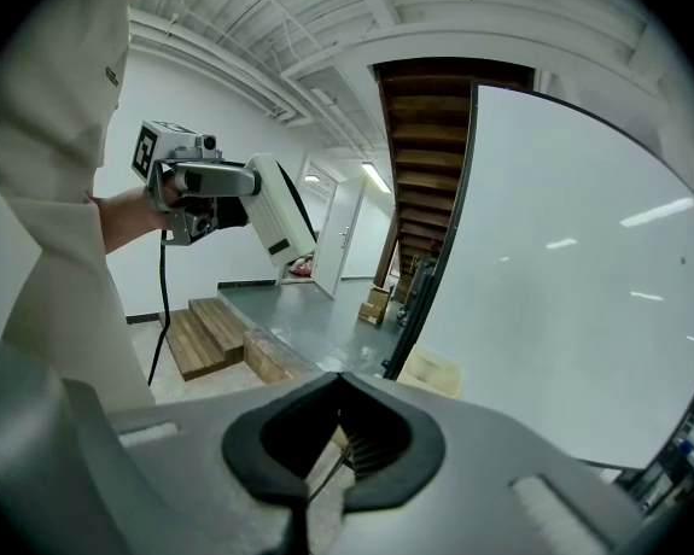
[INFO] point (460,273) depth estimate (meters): 0.36
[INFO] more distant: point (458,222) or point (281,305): point (281,305)
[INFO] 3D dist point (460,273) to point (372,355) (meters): 1.37
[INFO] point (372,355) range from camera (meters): 1.54
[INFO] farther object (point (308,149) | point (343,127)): point (308,149)
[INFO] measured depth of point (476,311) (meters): 0.34
